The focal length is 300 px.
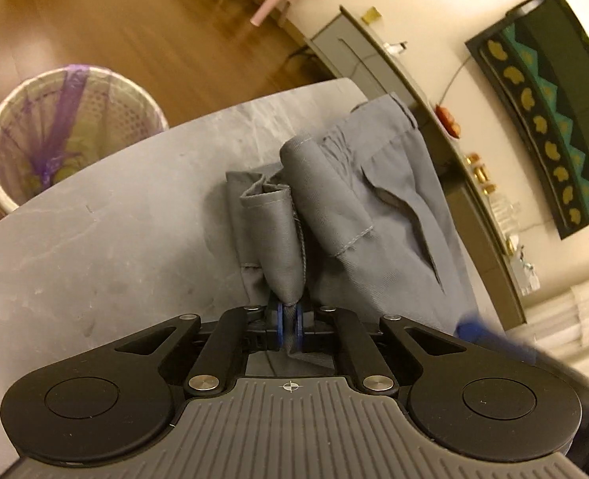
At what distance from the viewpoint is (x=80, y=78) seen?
309 millimetres

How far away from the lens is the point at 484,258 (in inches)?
60.58

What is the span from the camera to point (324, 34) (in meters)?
1.332

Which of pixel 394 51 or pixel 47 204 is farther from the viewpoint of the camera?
pixel 394 51

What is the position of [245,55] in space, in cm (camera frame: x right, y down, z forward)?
(-23.8, -88.1, 120.7)

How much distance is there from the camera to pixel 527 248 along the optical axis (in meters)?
1.690

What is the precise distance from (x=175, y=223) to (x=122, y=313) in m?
0.059

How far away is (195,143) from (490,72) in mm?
1811

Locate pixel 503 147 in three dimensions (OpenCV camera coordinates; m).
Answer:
(1.345, -0.579, 1.479)

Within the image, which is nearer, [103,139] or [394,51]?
[103,139]

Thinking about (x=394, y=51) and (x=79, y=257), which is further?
(x=394, y=51)

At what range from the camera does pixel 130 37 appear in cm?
76.5

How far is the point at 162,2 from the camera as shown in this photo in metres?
0.958

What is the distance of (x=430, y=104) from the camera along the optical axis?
156.1 centimetres

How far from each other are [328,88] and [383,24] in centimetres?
162.5

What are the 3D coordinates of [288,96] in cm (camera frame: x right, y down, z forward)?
(-0.6, -15.7, 29.9)

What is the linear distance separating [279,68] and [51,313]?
1.586 m

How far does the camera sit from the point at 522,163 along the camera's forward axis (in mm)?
1454

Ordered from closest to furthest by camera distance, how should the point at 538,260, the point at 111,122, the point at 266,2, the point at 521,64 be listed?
the point at 111,122
the point at 521,64
the point at 266,2
the point at 538,260

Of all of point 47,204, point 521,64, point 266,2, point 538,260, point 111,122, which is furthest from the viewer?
point 538,260

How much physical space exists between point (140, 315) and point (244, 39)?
1589 millimetres

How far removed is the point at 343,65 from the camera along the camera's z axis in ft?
4.561

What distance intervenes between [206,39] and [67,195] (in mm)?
1320
